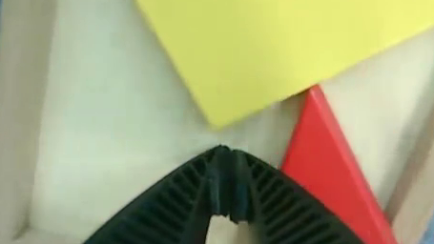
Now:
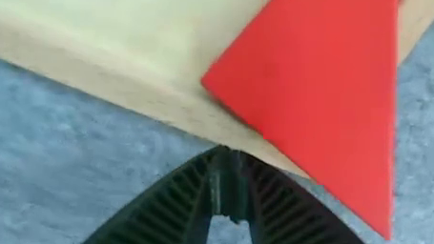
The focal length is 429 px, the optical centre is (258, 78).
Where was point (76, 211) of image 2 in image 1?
out of view
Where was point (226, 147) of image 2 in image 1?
on the gripper
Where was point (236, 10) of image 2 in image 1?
hidden
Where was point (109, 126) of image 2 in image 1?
out of view
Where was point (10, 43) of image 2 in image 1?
out of view
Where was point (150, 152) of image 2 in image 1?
out of view
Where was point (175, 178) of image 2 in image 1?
on the gripper
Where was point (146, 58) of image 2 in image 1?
out of view
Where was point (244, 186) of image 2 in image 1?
on the gripper
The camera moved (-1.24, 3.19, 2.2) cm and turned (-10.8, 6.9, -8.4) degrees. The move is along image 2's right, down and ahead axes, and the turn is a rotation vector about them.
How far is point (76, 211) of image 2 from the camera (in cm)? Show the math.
In image 1: out of view, so can't triangulate
Estimated depth ≈ 14.4 cm
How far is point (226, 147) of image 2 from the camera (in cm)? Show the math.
In image 1: it moves with the camera, so can't triangulate
Estimated depth ≈ 12.0 cm
